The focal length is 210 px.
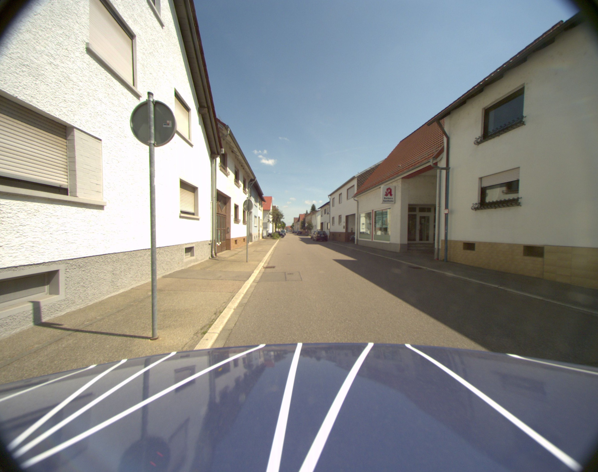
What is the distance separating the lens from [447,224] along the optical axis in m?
9.74

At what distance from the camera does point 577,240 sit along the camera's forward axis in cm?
562

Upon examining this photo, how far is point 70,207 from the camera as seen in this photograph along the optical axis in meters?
3.55

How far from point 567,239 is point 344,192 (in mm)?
22763

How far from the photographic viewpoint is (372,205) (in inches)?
737

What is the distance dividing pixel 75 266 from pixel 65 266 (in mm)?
166

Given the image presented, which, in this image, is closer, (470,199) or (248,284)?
(248,284)

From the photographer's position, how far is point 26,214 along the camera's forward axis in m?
3.00

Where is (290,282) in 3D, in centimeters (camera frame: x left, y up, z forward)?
(32, -143, 681)

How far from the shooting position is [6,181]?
288 centimetres

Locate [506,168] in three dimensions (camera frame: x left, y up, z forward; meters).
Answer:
(-7.28, 2.46, 7.43)

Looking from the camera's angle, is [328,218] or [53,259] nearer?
[53,259]

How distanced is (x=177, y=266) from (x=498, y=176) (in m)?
11.9

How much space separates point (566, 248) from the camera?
19.1 ft

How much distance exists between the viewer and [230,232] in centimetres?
1448

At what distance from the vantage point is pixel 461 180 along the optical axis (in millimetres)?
9292

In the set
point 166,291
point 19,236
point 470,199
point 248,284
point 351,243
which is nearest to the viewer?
point 19,236

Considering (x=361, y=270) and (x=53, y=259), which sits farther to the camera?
(x=361, y=270)

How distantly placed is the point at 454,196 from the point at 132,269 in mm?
12360

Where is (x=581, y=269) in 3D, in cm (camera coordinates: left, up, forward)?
(-740, -81, 552)

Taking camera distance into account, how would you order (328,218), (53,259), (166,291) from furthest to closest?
1. (328,218)
2. (166,291)
3. (53,259)

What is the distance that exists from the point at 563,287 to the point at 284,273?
834cm

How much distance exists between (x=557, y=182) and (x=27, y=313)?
12081 mm
